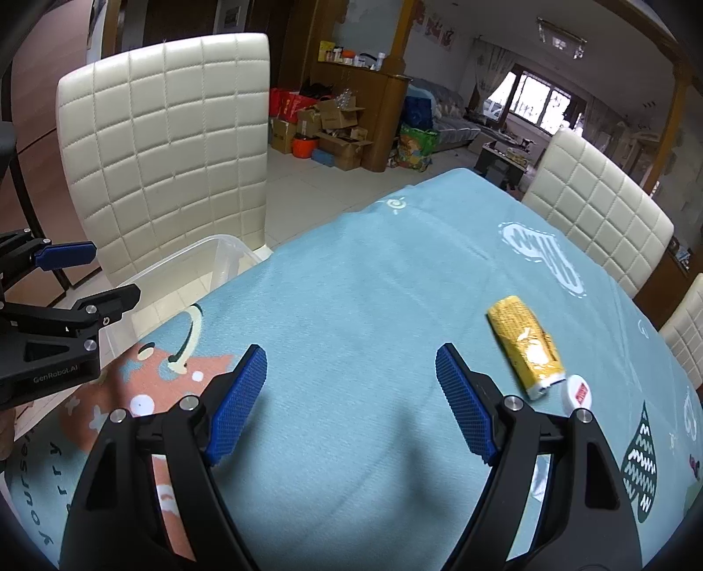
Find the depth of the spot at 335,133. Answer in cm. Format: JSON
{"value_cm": 197}

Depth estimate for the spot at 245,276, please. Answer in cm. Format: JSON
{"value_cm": 19}

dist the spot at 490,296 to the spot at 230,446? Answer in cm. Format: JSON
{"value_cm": 23}

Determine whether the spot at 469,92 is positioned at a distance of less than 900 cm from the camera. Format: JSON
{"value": true}

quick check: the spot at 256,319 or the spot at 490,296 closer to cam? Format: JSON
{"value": "spot at 256,319"}

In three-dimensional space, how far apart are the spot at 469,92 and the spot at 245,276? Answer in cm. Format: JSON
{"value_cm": 610}

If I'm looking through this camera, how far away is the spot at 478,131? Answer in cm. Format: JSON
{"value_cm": 362}

